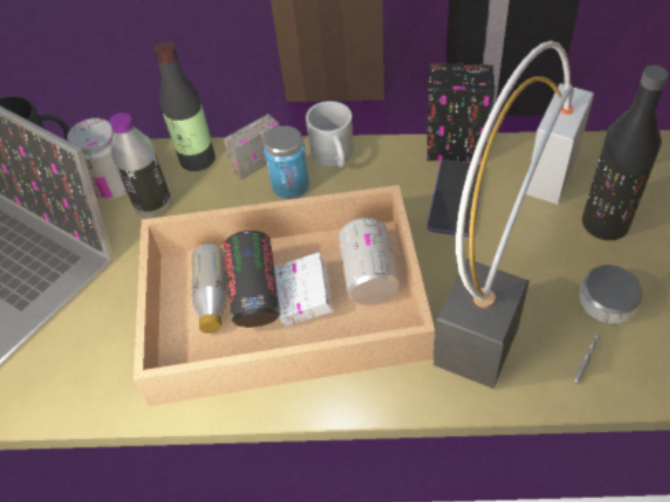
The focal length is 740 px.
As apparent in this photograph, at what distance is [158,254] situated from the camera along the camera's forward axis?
3.746 ft

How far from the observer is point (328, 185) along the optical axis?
1227 millimetres

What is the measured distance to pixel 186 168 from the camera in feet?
4.151

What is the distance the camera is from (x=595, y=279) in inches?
40.78

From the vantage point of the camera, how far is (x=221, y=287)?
1.068 m

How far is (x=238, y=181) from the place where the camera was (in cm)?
124.6

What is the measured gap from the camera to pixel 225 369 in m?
0.963

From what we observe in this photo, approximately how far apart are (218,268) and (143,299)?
116 mm

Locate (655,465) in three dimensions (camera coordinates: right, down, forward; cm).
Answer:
(81.8, 55.0, 184.5)

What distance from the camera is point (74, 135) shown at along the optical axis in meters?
1.164

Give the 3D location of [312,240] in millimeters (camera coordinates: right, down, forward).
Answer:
(-34, -16, 1156)

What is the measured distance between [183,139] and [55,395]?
1.404 feet

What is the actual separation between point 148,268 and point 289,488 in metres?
1.014

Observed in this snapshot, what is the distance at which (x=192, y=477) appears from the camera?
193.3 cm

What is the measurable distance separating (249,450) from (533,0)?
5.190 feet

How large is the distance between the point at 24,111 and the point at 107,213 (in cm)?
22.9

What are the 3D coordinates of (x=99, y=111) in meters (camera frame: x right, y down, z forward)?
(-0.859, -0.514, 2.803)
